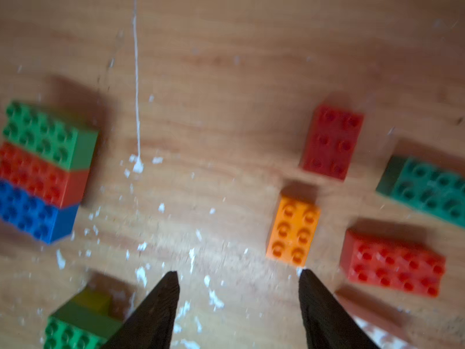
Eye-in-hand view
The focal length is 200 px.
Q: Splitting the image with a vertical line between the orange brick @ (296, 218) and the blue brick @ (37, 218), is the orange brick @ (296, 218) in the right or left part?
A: Right
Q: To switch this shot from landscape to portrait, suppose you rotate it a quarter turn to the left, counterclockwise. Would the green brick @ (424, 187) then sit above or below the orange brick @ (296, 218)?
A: Above
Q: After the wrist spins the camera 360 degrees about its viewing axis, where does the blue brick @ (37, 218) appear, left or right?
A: Left
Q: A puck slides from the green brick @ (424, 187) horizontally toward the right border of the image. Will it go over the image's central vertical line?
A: No
